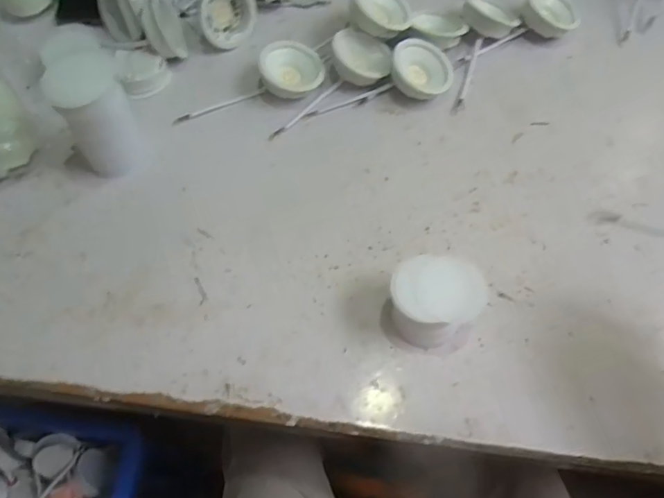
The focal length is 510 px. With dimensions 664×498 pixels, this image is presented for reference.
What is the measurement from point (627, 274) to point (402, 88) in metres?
0.296

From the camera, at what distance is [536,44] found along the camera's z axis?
0.616m

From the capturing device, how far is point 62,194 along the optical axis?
0.527m

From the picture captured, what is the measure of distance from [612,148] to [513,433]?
326 millimetres

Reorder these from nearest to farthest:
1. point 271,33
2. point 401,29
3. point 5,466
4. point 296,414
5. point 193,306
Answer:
1. point 296,414
2. point 193,306
3. point 401,29
4. point 271,33
5. point 5,466

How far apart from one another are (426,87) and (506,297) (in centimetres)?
25.3

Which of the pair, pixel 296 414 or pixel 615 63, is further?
pixel 615 63

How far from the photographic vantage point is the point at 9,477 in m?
0.767

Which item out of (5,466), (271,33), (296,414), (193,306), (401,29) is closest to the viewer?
(296,414)

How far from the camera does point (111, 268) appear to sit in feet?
1.594

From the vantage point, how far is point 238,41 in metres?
0.619

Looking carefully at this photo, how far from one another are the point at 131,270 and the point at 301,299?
0.164 meters

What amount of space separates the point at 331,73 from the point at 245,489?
1.508 ft

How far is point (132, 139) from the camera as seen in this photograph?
0.518 meters

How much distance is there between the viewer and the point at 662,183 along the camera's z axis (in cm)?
52.8

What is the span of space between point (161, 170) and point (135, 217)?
0.190 ft

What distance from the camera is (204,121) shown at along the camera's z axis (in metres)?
0.566

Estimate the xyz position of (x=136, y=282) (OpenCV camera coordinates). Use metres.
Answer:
(-0.183, 0.031, 0.480)

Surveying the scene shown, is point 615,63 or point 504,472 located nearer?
point 504,472

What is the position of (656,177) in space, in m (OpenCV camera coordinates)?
(0.335, -0.074, 0.531)

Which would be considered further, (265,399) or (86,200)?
(86,200)

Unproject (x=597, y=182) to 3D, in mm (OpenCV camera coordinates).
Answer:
(277, -70, 535)

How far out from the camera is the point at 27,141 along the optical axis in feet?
1.710
